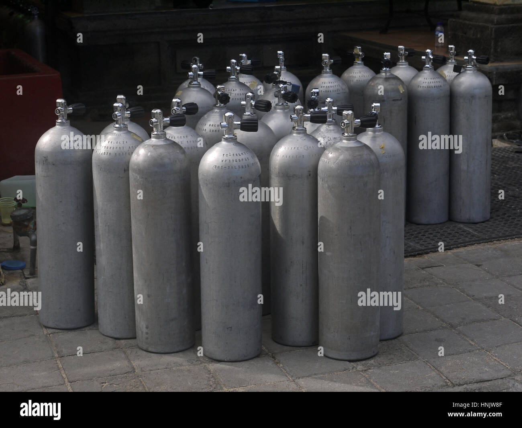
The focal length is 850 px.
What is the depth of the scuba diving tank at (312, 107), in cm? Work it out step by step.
Endpoints: (313, 88), (310, 133)
Actual size ≈ 24.8 cm
Size in the image = √((313 − 310)² + (133 − 88)²) = 45 px
Distance = focal length × actual size / size in the image = 850 × 24.8 / 45 = 468.4 cm
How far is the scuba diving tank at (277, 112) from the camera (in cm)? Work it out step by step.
Endpoints: (296, 94), (275, 136)
Actual size ≈ 26.5 cm
Size in the image = √((296 − 275)² + (136 − 94)²) = 47 px
Distance = focal length × actual size / size in the image = 850 × 26.5 / 47 = 479.3 cm
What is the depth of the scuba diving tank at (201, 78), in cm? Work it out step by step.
Endpoints: (175, 90), (215, 90)
Actual size ≈ 26.0 cm
Size in the image = 215 − 175 = 40 px
Distance = focal length × actual size / size in the image = 850 × 26.0 / 40 = 552.5 cm
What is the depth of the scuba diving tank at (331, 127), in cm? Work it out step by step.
Endpoints: (345, 104), (325, 148)
Actual size ≈ 24.6 cm
Size in the image = √((345 − 325)² + (148 − 104)²) = 48 px
Distance = focal length × actual size / size in the image = 850 × 24.6 / 48 = 435.6 cm
